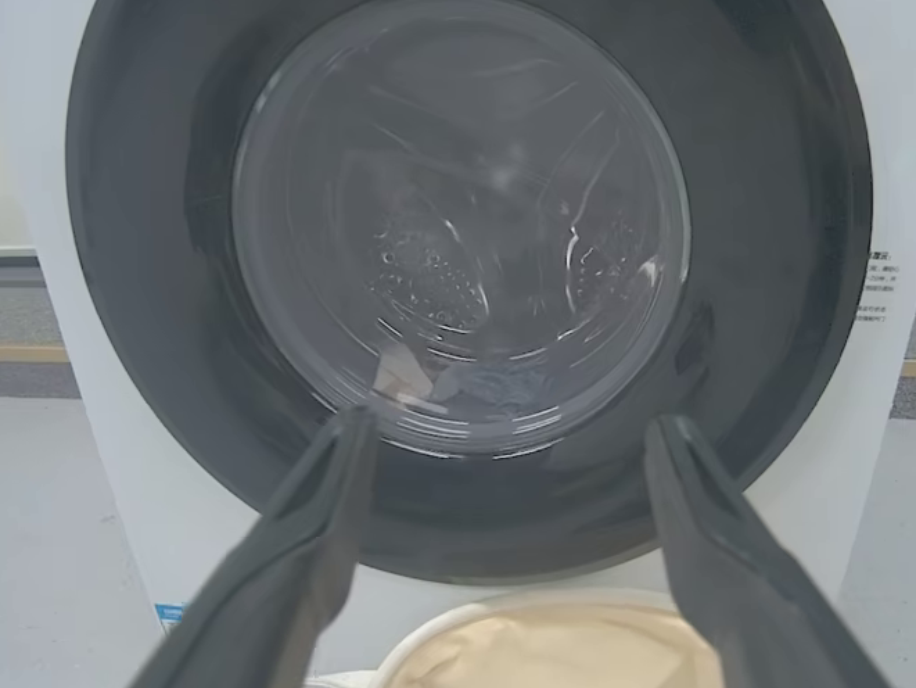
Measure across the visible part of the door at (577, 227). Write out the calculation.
Real span ≈ 47.9 cm
Endpoints: (75, 227), (869, 227)
Span in the image = 869 − 75 = 794 px
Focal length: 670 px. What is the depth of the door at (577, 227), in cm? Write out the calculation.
Distance from the camera = focal length × real span / span in the image = 670 × 47.9 / 794 = 40.4 cm
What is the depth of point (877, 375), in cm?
45.7
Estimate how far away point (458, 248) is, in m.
0.48
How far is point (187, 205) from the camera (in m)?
0.43
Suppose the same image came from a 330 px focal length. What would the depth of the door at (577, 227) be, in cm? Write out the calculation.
Distance from the camera = focal length × real span / span in the image = 330 × 47.9 / 794 = 19.9 cm
